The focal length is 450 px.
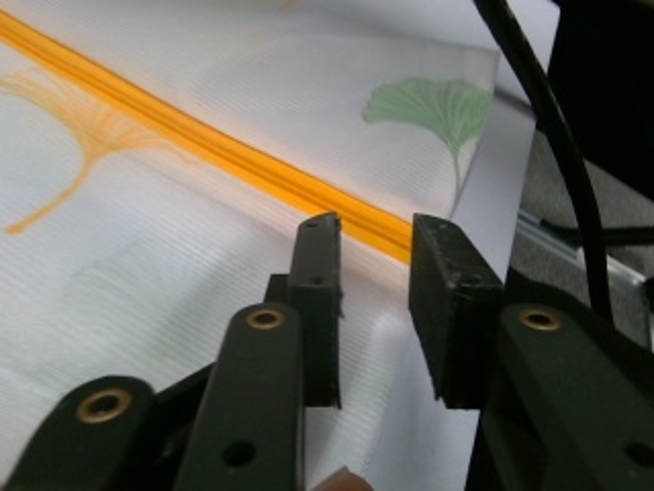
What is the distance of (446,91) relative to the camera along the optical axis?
0.595 ft

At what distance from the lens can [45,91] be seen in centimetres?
12.5

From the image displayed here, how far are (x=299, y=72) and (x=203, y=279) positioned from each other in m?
0.091

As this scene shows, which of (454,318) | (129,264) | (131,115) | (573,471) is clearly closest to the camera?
(573,471)

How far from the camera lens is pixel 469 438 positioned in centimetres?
11.0

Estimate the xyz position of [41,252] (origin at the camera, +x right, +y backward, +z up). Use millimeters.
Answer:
(-66, -103, -2)

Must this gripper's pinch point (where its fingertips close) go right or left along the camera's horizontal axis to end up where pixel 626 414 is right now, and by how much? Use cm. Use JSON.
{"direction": "right", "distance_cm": 2.3}

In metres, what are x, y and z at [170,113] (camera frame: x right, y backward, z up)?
(-0.048, -0.136, 0.040)

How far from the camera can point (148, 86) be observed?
0.453 feet

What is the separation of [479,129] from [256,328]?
0.461 ft

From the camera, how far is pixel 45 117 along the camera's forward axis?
12.1cm

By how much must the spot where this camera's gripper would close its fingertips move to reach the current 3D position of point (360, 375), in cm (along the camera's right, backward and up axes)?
(-0.2, -0.1, -3.1)

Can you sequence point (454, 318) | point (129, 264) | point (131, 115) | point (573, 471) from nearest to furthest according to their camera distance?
point (573, 471)
point (454, 318)
point (129, 264)
point (131, 115)

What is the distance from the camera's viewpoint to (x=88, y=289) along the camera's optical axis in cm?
10.2

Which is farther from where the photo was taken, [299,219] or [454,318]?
[299,219]

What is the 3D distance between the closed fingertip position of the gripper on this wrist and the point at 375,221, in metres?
0.019

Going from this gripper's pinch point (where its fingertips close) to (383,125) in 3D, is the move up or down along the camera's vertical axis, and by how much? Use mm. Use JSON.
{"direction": "up", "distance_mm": 45}

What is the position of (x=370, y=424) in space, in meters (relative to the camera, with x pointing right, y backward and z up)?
(0.011, -0.107, -0.043)

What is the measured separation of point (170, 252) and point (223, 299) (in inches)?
0.72

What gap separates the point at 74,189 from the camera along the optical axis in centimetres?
11.3

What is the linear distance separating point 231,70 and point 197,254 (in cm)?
7.4

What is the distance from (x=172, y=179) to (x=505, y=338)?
96 mm

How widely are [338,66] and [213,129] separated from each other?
62 millimetres

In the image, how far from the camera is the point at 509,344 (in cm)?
6.4

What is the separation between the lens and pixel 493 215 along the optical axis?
0.167 m

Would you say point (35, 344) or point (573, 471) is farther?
point (35, 344)

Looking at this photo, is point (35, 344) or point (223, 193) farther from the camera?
point (223, 193)
